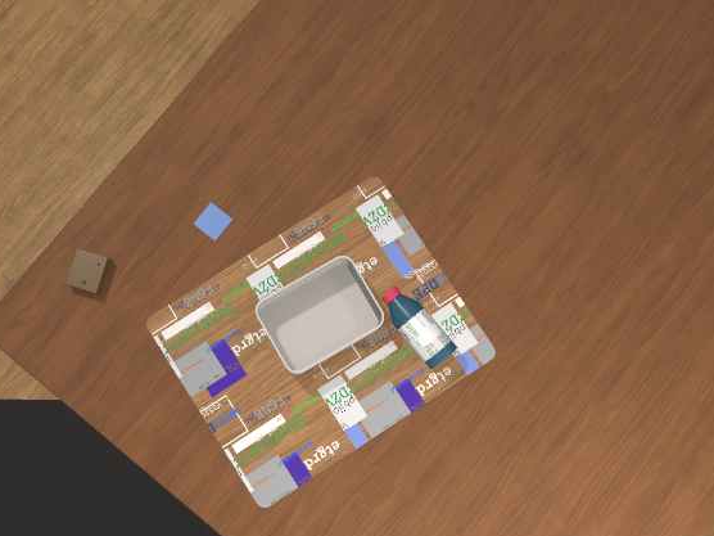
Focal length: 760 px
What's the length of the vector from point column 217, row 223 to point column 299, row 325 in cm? about 21.5 cm
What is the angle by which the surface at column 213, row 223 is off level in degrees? about 0 degrees
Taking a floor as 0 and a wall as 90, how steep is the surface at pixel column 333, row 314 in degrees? about 0 degrees
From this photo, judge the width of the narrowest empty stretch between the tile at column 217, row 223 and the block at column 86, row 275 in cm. about 14.3 cm
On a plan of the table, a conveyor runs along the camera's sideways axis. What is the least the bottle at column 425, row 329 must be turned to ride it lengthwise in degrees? about 50 degrees
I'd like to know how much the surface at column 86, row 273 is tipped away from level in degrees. about 0 degrees
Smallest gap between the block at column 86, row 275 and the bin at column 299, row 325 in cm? about 25.1 cm
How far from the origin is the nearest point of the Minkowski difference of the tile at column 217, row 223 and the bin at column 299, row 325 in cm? about 13.2 cm
